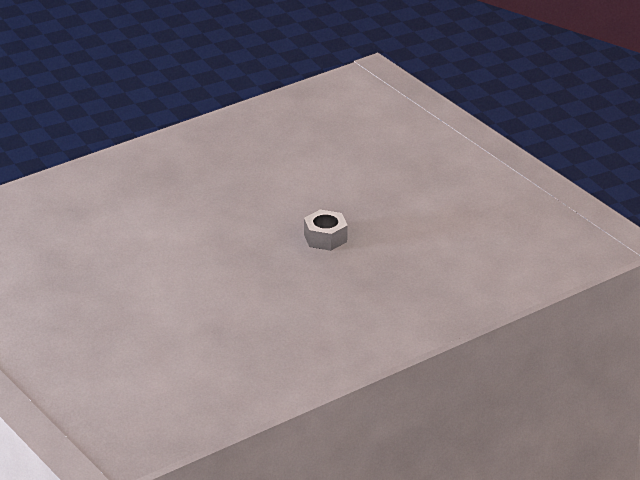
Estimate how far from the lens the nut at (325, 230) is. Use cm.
The image puts the nut at (325, 230) at a depth of 108.3 cm.
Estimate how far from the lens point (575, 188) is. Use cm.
The image puts point (575, 188) at a depth of 113.6 cm.
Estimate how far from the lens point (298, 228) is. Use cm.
The image puts point (298, 228) at a depth of 110.3 cm.
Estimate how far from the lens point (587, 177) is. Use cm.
The image puts point (587, 177) at a depth of 353.7 cm.
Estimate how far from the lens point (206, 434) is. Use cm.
The image puts point (206, 434) at a depth of 96.8 cm.
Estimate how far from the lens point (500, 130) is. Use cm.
The image puts point (500, 130) at a depth of 365.3 cm.
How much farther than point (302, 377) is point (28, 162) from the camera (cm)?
Compared with point (302, 377), point (28, 162) is farther from the lens by 254.8 cm.
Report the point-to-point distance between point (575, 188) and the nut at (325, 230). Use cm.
The Euclidean distance from point (575, 188) to the nut at (325, 230) measures 14.0 cm.
